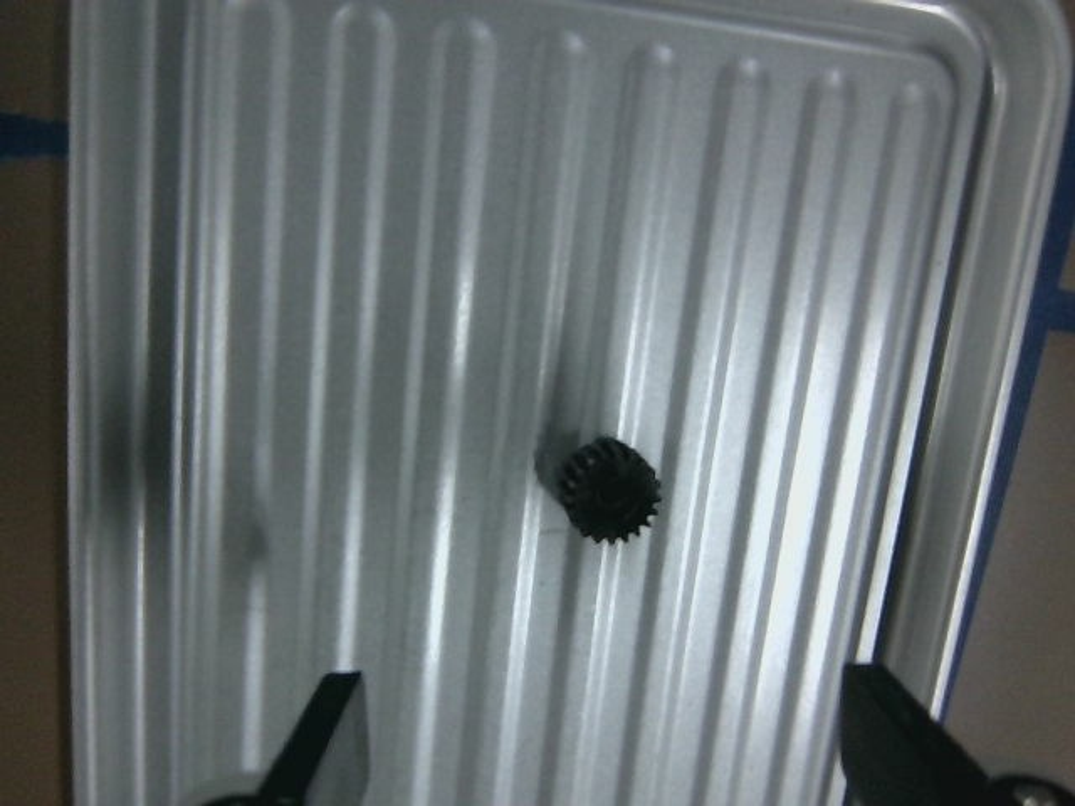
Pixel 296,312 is 0 cm above the table.
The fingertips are 3 cm off the table.
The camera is 17 cm above the table.
